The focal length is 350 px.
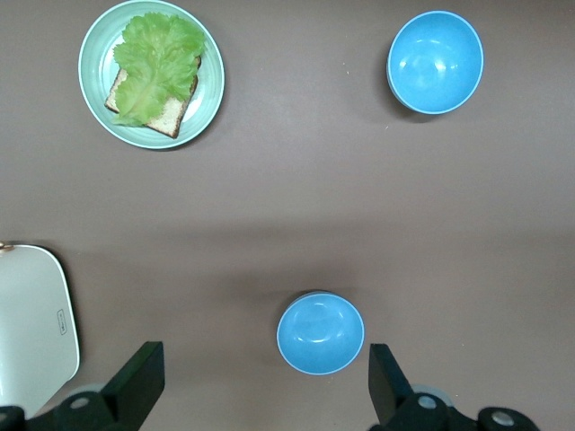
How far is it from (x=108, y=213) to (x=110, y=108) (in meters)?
0.156

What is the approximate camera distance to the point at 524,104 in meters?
0.532

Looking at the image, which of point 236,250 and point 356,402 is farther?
point 356,402

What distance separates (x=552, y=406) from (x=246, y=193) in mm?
677

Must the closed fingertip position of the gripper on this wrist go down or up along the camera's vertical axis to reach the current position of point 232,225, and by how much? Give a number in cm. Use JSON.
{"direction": "up", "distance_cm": 5.2}

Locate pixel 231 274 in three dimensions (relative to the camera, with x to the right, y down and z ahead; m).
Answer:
(-0.095, 0.088, 0.560)

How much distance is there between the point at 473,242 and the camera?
569 mm

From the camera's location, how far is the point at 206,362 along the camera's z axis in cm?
58.7

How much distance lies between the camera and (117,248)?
543mm

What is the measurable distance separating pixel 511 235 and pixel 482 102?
0.221 m

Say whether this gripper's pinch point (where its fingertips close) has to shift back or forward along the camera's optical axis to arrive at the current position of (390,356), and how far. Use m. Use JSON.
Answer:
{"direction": "back", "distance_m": 0.029}

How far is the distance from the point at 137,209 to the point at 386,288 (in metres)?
0.419

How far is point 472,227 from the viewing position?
1.852ft

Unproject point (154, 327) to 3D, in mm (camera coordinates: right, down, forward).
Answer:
(-223, 178, 570)

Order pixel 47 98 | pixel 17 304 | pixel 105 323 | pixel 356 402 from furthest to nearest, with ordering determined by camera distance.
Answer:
pixel 356 402 → pixel 105 323 → pixel 47 98 → pixel 17 304

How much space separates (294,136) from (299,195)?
0.090 m

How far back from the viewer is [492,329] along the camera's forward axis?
0.601 m

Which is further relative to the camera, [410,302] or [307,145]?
[410,302]

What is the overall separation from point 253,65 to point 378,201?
0.911 feet

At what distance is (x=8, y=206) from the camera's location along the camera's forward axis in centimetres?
52.3

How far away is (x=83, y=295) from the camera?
55.5 cm

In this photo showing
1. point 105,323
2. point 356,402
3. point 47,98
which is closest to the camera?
point 47,98

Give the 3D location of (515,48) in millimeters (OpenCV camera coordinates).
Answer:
(337, -255, 517)

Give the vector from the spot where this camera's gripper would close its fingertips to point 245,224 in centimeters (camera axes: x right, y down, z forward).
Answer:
(-5.9, -5.4, 38.2)

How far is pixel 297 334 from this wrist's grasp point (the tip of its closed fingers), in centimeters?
42.7

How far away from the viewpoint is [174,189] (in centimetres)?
53.1

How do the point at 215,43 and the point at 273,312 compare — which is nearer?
the point at 215,43
